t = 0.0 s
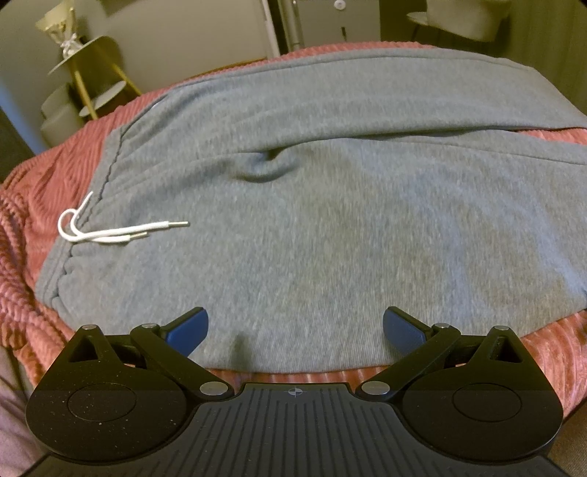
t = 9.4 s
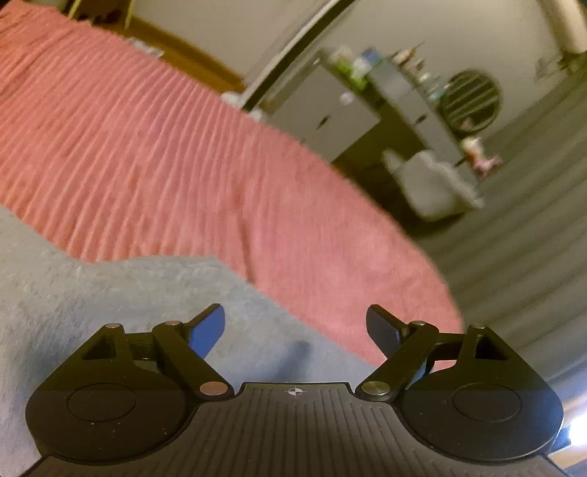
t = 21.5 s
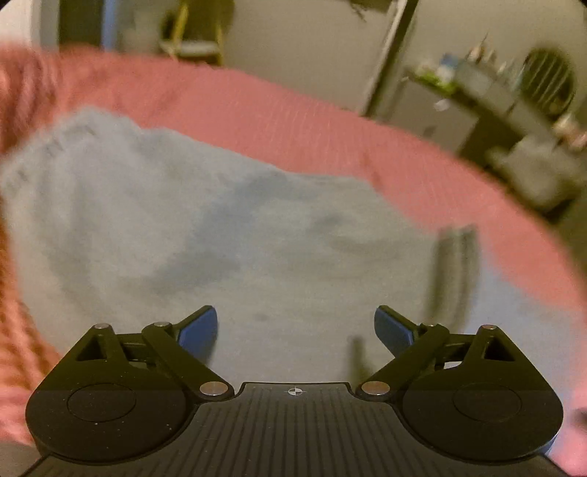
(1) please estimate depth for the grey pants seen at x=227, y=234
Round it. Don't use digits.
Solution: eight inches
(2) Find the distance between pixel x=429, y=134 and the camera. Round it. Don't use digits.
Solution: forty-five inches
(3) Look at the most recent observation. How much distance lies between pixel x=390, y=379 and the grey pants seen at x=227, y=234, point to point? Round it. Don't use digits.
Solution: six inches
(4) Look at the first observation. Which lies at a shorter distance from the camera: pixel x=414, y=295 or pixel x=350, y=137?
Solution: pixel x=414, y=295
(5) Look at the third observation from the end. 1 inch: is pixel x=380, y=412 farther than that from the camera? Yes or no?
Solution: yes
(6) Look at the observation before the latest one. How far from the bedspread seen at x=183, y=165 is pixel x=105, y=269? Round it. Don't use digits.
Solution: six inches
